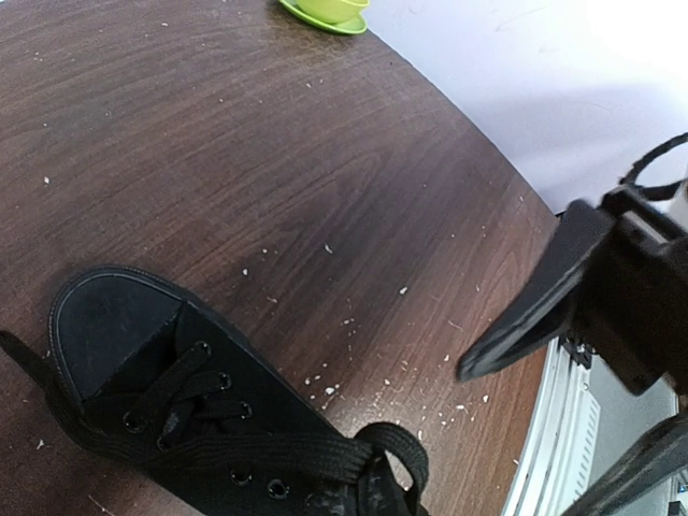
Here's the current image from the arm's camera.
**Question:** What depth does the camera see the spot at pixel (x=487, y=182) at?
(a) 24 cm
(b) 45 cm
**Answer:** b

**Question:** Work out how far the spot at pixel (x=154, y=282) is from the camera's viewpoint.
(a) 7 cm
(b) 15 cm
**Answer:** b

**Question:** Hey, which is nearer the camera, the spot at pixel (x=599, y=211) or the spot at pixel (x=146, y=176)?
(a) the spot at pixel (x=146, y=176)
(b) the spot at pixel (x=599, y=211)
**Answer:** b

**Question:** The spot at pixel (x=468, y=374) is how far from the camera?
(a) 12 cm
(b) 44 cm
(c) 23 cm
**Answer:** a

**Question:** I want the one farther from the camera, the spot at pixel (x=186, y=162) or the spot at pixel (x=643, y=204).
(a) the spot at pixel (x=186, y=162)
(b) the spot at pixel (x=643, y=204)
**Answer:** a

